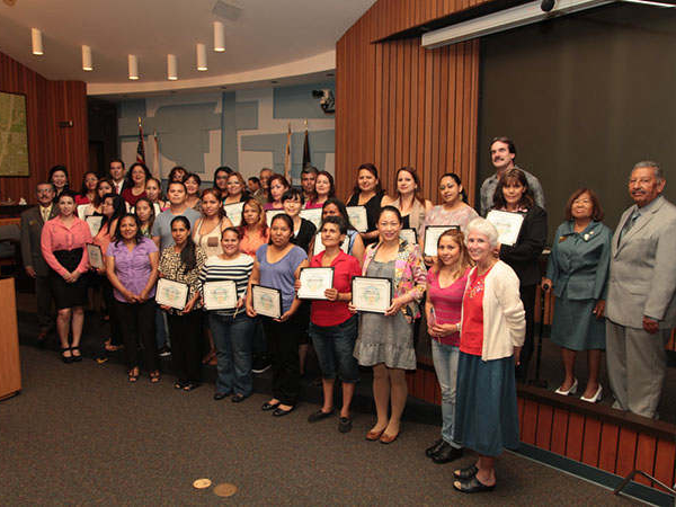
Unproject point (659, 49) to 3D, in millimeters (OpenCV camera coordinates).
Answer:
(2645, -1681, 4154)

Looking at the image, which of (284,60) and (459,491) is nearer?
(459,491)

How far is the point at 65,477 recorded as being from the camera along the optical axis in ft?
9.17

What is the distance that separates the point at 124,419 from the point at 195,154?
7628 mm

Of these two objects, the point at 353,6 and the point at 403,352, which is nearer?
the point at 403,352

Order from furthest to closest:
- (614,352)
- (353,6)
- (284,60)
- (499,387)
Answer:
(284,60) → (353,6) → (614,352) → (499,387)

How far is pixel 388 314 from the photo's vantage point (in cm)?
297

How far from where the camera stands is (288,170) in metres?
9.00

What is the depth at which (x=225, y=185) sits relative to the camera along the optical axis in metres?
5.37

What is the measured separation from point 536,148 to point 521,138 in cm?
22

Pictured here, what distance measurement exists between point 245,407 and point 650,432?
257 cm

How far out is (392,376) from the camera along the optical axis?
124 inches

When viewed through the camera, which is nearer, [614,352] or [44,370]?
[614,352]

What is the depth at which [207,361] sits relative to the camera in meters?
4.29

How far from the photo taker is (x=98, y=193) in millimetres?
5226

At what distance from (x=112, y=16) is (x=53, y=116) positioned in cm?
424

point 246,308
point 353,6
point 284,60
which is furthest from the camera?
point 284,60

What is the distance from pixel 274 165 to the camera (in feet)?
30.7

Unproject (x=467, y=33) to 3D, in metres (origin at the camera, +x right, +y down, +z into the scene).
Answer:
(1.27, -2.17, 4.97)

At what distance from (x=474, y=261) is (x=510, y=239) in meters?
0.52

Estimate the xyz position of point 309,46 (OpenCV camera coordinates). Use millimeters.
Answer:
(-417, -2999, 7311)

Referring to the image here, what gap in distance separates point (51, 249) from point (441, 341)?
357cm

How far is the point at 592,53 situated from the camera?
4.63 metres
